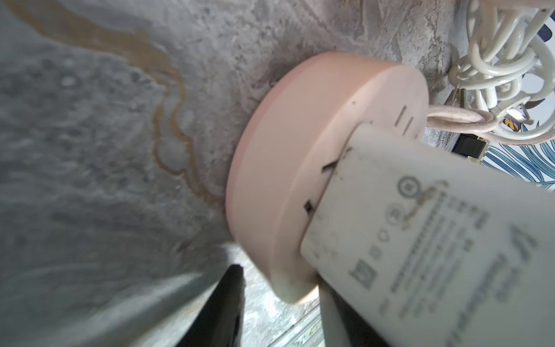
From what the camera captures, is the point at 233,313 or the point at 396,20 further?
the point at 396,20

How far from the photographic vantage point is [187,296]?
9.4 cm

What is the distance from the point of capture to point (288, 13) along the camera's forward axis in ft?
0.217

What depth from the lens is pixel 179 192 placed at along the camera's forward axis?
0.228 feet

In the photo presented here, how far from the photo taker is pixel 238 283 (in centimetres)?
8.8

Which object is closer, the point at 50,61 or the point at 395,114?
the point at 50,61

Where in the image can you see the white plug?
(450, 241)

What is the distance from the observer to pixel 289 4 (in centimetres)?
6.5

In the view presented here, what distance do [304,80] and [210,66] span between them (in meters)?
0.029

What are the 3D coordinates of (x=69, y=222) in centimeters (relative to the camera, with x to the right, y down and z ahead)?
(-4.9, 1.1, 5.5)

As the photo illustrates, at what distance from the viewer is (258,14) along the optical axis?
0.060 m

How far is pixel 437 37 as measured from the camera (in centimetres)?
14.6

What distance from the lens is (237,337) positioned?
0.086 meters

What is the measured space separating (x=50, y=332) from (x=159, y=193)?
1.68 inches

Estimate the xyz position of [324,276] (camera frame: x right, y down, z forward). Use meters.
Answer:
(0.015, 0.029, 0.071)

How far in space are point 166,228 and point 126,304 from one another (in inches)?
1.07

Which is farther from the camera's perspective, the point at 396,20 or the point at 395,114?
the point at 396,20

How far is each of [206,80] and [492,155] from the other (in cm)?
66.8
